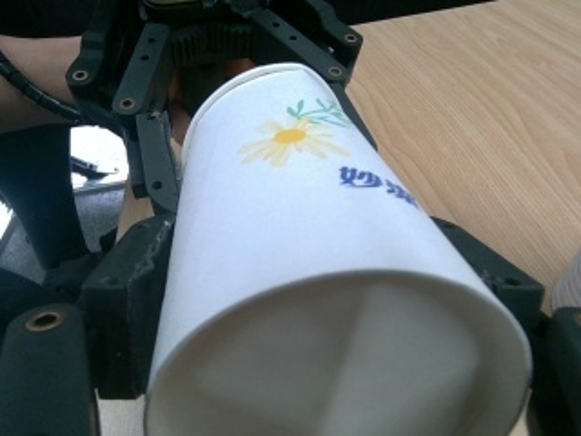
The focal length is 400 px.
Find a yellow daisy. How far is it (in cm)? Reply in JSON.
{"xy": [302, 137], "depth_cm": 8.0}
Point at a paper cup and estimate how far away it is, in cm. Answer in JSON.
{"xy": [336, 333], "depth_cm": 6.1}
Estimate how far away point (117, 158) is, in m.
1.44
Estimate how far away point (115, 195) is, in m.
1.32
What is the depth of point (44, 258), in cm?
46.8
